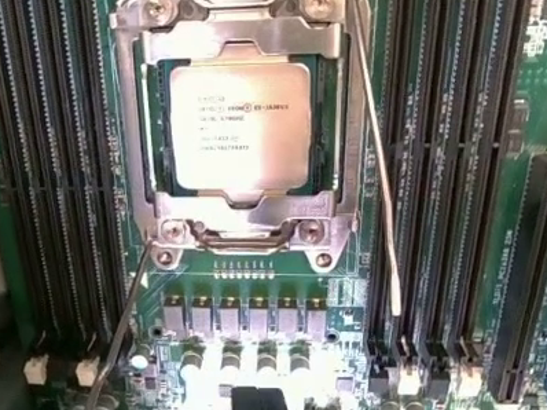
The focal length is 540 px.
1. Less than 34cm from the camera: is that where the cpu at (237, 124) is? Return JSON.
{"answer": true}
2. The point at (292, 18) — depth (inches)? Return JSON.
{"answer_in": 6.4}
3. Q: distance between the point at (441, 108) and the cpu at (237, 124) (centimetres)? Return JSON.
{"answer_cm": 6.2}
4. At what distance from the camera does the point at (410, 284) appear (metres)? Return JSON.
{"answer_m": 0.193}
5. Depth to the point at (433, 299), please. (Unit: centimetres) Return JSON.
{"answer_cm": 19.4}
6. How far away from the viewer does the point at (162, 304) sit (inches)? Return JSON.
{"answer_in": 7.6}
